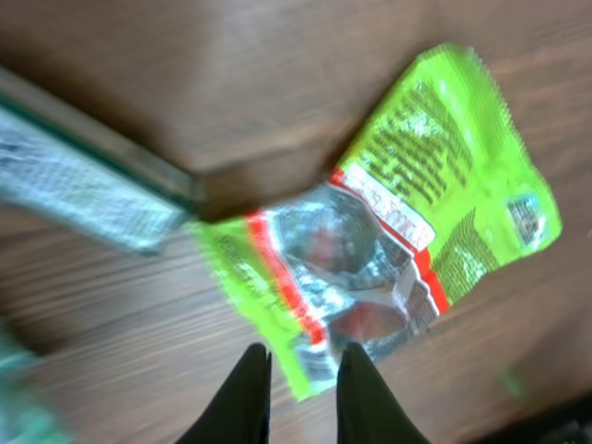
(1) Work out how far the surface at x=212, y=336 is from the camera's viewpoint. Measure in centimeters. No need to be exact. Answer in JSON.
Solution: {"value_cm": 23}
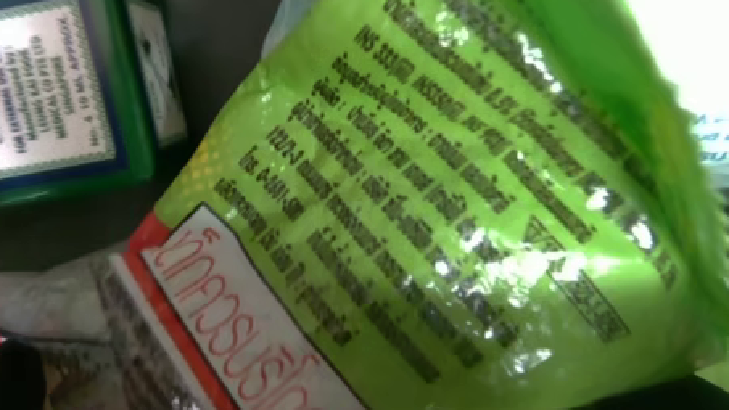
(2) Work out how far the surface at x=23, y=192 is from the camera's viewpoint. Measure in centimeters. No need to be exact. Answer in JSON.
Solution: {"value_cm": 7}
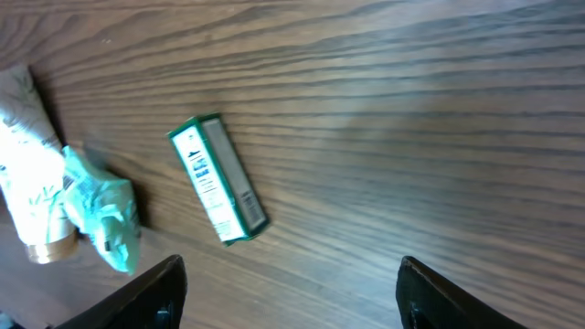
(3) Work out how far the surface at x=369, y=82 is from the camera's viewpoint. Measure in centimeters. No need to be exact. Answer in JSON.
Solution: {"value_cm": 17}
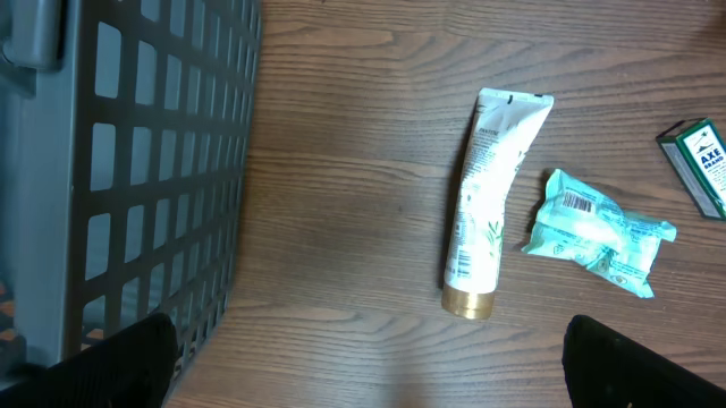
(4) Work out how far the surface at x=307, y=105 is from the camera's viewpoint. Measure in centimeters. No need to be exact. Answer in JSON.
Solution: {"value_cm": 36}
